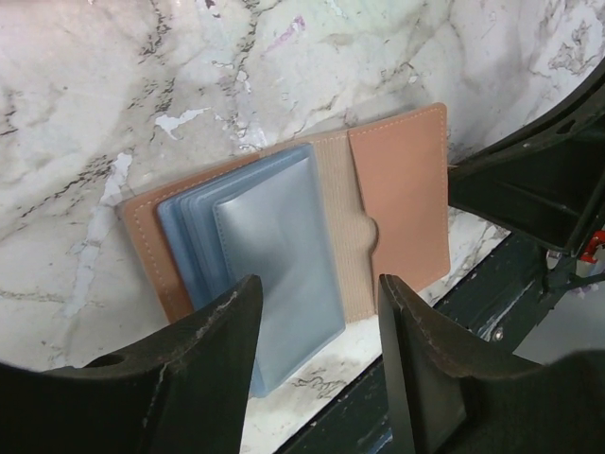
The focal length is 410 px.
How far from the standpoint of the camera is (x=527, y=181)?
8.00 inches

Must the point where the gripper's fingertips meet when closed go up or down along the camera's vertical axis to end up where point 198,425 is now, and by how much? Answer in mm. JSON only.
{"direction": "down", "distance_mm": 17}

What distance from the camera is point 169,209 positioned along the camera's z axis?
0.15 meters

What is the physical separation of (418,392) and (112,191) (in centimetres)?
12.1

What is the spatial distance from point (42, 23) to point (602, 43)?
42.4 cm

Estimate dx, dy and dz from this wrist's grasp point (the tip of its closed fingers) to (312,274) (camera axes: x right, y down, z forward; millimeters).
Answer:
(-2, 1, 40)

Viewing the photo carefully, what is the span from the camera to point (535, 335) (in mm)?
395

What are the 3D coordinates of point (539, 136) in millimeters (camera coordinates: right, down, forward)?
(119, -45, 194)

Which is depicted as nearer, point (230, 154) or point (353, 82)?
point (230, 154)

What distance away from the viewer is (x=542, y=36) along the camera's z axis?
0.934 ft

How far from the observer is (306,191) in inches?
6.97

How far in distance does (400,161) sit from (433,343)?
13.3 cm

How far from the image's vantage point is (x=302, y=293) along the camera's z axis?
0.19 meters

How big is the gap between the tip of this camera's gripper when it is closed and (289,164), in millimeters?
52

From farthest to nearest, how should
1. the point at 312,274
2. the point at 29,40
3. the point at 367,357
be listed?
the point at 367,357 → the point at 312,274 → the point at 29,40

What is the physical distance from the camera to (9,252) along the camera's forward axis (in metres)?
0.14

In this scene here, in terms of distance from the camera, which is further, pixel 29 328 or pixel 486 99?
pixel 486 99

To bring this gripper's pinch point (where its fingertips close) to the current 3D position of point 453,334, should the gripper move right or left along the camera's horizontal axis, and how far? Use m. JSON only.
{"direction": "right", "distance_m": 0.026}

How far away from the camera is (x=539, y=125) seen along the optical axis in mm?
207

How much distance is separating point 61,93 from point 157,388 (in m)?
0.11

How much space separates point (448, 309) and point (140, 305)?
21.6 cm

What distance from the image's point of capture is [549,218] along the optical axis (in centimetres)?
20.5

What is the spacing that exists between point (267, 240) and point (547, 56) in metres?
0.27

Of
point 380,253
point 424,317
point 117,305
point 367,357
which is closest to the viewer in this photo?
point 424,317

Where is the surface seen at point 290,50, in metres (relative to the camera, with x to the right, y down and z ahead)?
(-0.005, -0.074, 0.174)

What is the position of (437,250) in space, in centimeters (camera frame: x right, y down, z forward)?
(7.8, 1.3, 23.1)
